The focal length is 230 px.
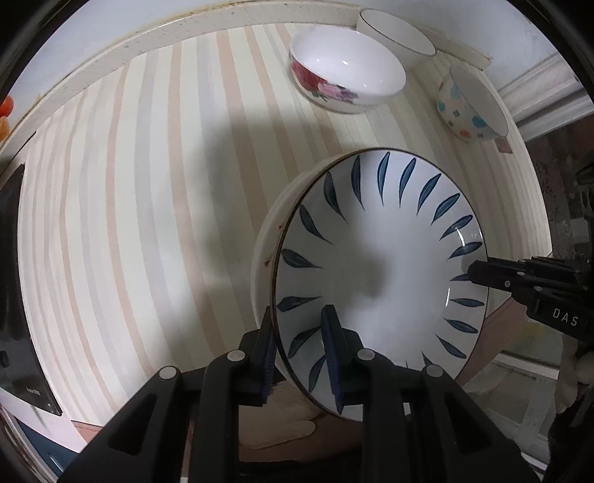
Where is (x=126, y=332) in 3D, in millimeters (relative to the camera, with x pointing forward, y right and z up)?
(160, -161, -76)

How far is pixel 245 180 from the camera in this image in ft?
0.60

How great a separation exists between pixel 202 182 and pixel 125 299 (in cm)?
12.9

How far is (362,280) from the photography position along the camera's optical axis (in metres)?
0.15

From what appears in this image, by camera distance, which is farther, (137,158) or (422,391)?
(137,158)

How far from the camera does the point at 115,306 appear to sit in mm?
160

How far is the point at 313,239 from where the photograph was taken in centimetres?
13.7

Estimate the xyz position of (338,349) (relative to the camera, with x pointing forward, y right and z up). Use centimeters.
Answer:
(8.0, 1.6, -3.7)

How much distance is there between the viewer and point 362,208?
0.476ft

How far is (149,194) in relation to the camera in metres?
0.17

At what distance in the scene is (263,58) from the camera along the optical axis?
19.2cm

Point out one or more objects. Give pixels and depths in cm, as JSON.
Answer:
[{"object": "striped table", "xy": [148, 185], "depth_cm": 17.1}, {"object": "blue-leaf plate", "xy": [378, 268], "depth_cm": 15.7}]

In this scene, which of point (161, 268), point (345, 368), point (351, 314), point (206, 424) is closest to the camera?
point (206, 424)

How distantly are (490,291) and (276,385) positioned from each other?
0.28 meters

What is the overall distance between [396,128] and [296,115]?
0.11 metres

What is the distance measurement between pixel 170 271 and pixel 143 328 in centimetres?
6.3

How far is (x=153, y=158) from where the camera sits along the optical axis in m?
0.17

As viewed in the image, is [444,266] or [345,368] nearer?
[345,368]
